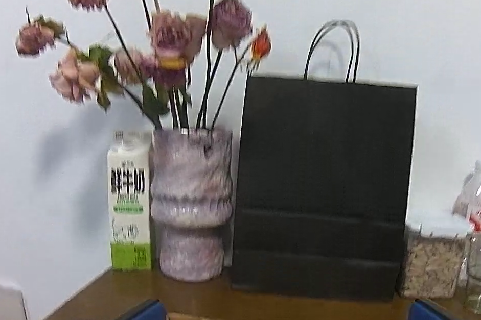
Distance from the milk carton at (127, 159) to the vase at (189, 162)? No need to be exact.
120 millimetres
In the real world, how wide is the vase at (189, 162)? No need to be exact.
127 millimetres
